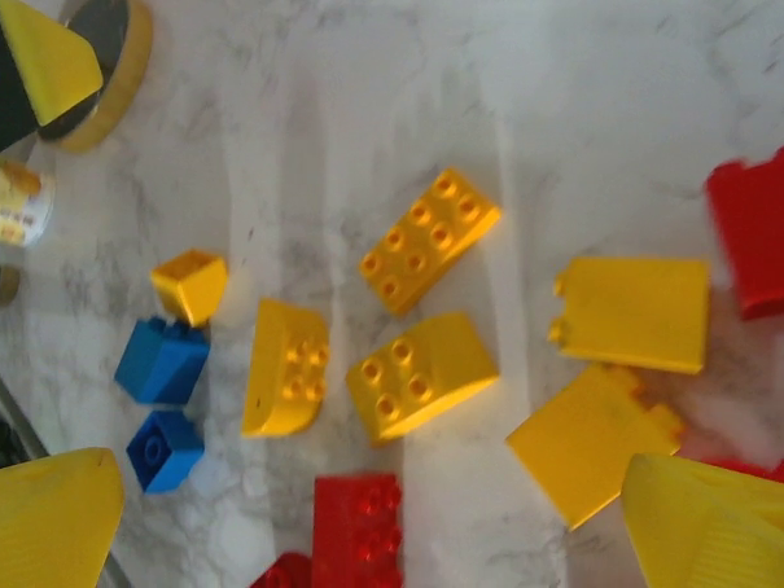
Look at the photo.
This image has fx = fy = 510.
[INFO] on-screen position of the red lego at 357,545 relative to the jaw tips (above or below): below
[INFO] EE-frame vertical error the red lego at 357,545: 0.094 meters down
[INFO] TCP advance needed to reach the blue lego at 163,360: 0.160 meters
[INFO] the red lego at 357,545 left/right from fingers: 0.006 meters left
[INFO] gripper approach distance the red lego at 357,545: 0.059 meters
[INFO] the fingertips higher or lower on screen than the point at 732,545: higher
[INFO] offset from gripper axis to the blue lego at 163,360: 0.113 meters left, 0.081 meters down
